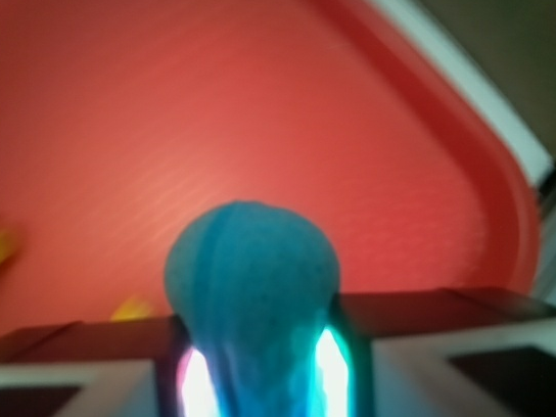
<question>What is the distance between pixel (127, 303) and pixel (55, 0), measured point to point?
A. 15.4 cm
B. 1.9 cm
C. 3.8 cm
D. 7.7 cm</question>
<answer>A</answer>
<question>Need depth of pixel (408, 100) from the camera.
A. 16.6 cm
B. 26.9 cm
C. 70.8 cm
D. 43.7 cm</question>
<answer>A</answer>
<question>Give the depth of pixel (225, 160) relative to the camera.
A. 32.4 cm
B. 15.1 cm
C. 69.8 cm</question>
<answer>B</answer>
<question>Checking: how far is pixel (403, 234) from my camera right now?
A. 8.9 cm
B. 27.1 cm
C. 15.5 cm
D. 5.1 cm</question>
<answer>C</answer>
